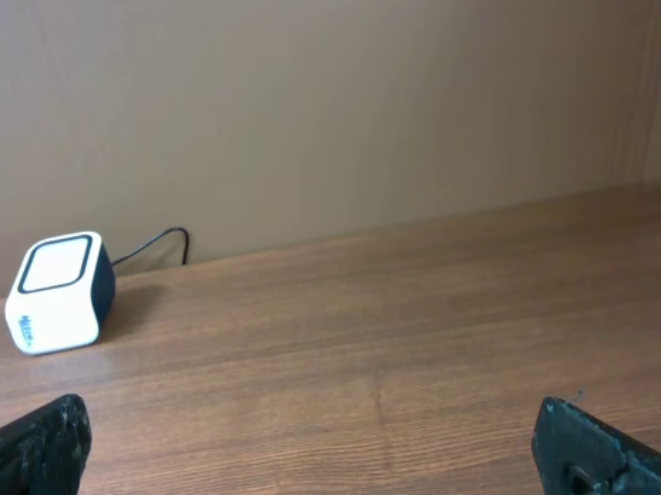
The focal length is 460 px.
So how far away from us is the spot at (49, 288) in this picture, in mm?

469 mm.

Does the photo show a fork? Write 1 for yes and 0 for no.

0

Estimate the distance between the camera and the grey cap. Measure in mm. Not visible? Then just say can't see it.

can't see it

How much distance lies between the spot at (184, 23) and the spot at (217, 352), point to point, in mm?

369 mm.

